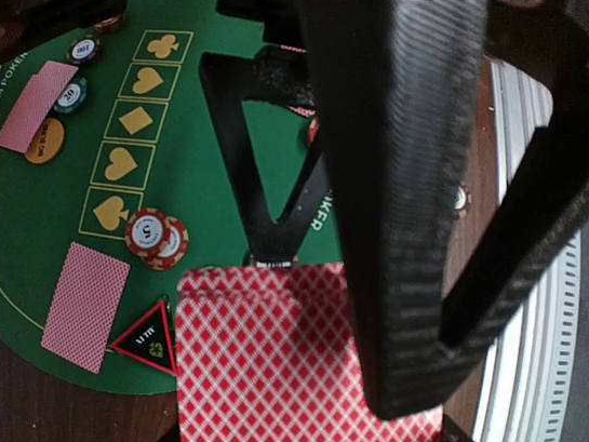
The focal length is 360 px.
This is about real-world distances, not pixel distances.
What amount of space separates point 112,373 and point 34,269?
120 mm

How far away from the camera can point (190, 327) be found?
7.4 cm

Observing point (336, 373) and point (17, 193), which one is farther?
point (17, 193)

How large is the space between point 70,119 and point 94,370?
0.236 meters

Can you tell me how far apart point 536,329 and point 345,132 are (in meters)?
0.378

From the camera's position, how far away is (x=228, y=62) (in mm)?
116

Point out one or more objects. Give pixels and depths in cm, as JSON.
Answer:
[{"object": "black-red triangle marker", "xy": [144, 337], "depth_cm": 26.0}, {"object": "card", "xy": [85, 305], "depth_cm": 27.0}]

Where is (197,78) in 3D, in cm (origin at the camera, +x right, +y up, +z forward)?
(-9.5, 14.0, 33.0)

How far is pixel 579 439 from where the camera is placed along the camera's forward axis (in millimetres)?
276

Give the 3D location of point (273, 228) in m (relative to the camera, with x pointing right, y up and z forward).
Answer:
(-0.007, -0.003, 0.131)

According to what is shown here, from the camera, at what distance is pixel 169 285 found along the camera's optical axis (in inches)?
11.10

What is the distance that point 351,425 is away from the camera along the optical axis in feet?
0.238

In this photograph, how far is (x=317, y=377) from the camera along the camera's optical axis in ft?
0.244

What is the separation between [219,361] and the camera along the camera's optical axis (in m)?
0.073

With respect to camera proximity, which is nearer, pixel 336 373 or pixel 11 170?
pixel 336 373

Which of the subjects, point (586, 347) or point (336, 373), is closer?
point (336, 373)

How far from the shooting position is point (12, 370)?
249 millimetres
